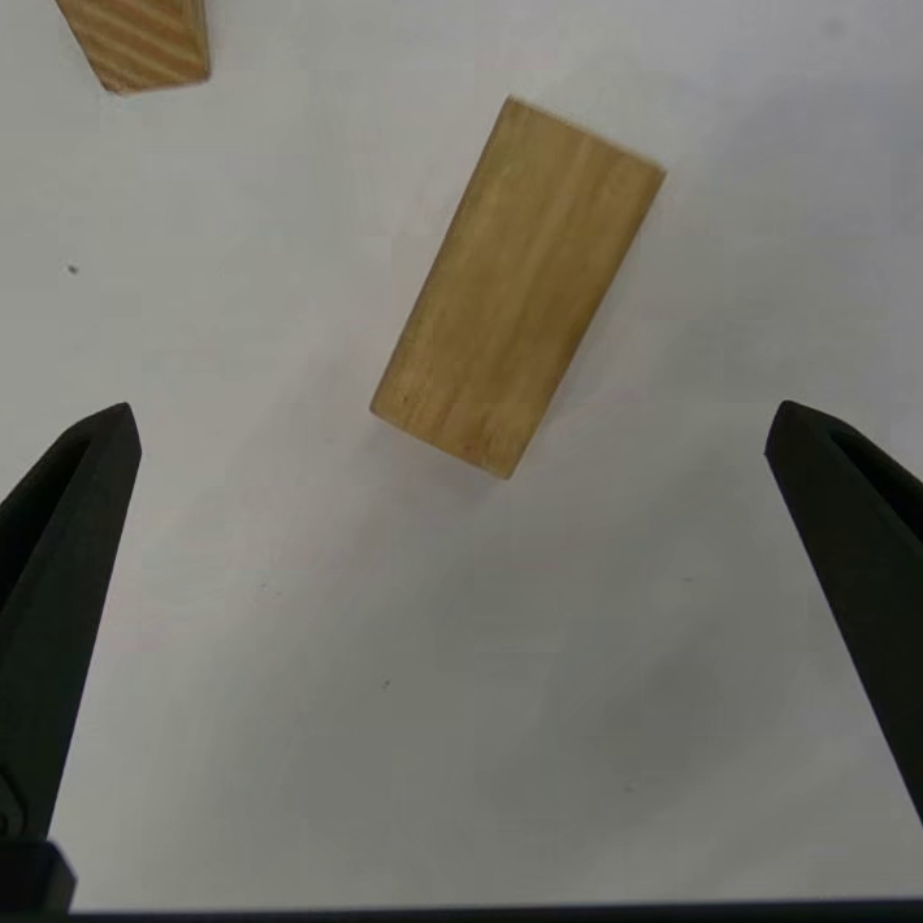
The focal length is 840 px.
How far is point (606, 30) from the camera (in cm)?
15.8
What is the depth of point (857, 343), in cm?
16.4
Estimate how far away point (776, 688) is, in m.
0.18
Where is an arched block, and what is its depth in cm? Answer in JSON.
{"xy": [519, 286], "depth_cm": 14.5}
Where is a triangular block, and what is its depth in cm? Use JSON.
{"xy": [131, 33], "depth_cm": 16.8}
